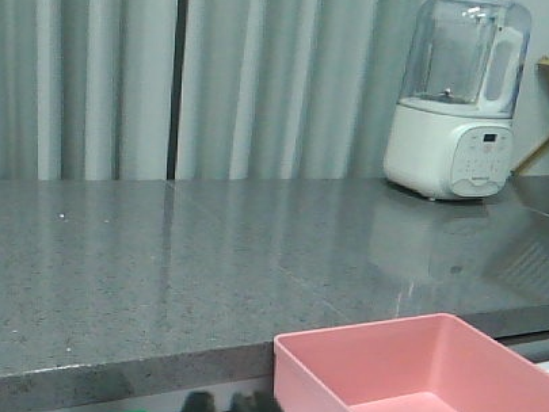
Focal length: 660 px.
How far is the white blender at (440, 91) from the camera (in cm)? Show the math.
True span ≈ 21.6 cm
Edge pixels: (401, 86), (514, 102)
Span in pixels = √((514 - 401)² + (102 - 86)²) = 114 px
Distance from the camera = focal length × true span / span in pixels = 660 × 21.6 / 114 = 125.1 cm
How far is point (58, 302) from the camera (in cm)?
70.0
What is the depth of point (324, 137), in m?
1.386
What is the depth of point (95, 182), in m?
1.167
